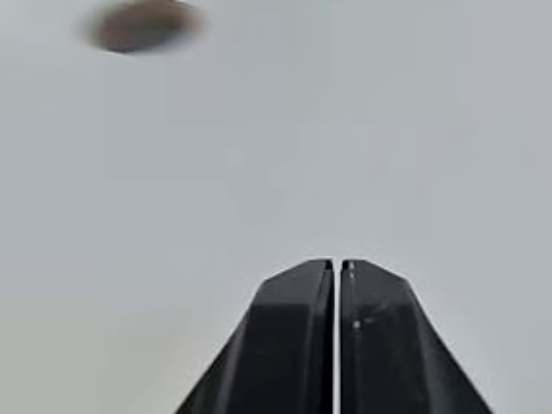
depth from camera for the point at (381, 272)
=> approximately 7.9 cm
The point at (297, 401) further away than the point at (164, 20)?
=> no
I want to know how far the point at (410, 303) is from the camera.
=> approximately 7.3 cm
